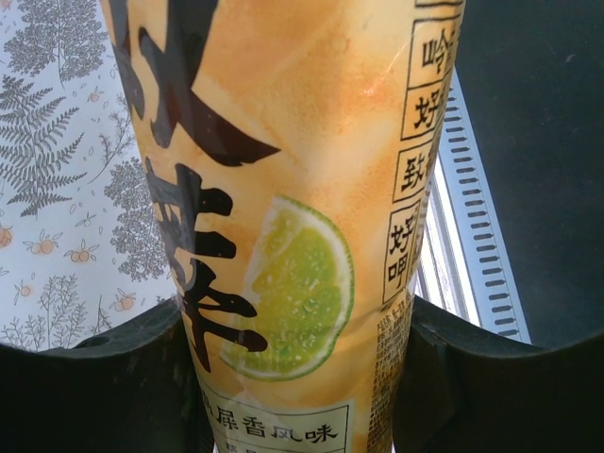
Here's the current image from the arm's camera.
point <408, 157>/point <595, 269> closer to camera	point <408, 157>
measured depth of point <257, 364>	7.4 cm
point <238, 418> observed depth	8.4 cm
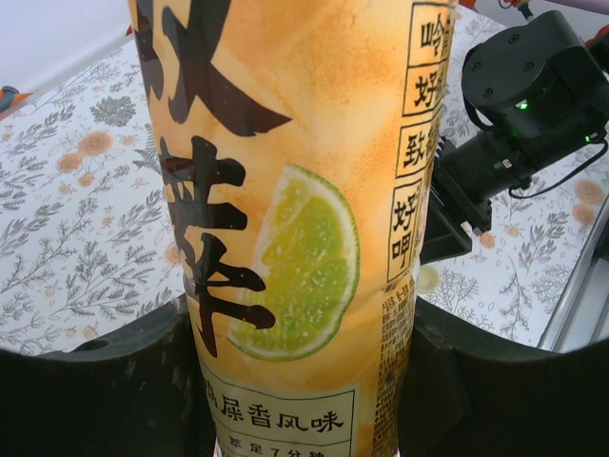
point <408, 211>/point <540, 300> closer to camera	point <408, 211>
measured depth of point <434, 55>	6.8 cm
point <147, 18> observed depth	6.3 cm
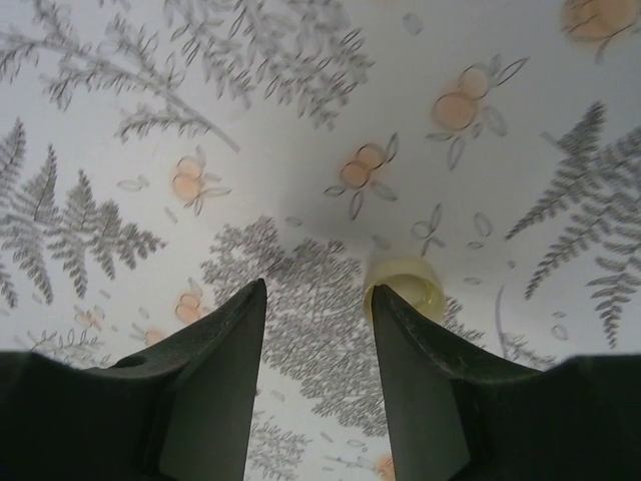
point <406, 130>/point <421, 433> closer to camera	point <421, 433>
measured depth of point <467, 91>	11.8 cm
point <556, 32> observed depth	10.9 cm
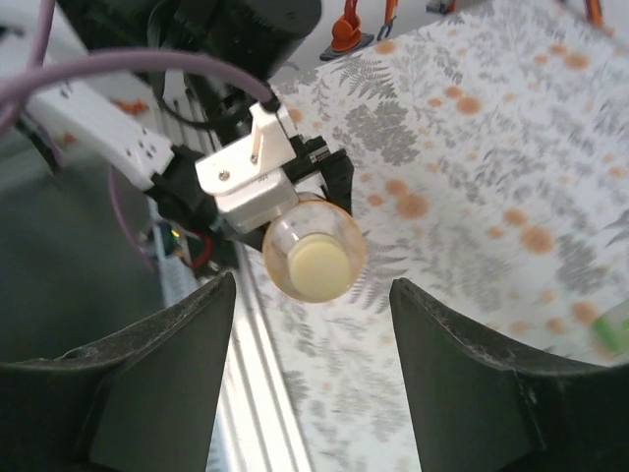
point <556, 307>/point <176, 440> closer to camera	point <176, 440>
measured depth of point <386, 172>	61.3 cm
point <221, 328> observed depth	13.0 cm
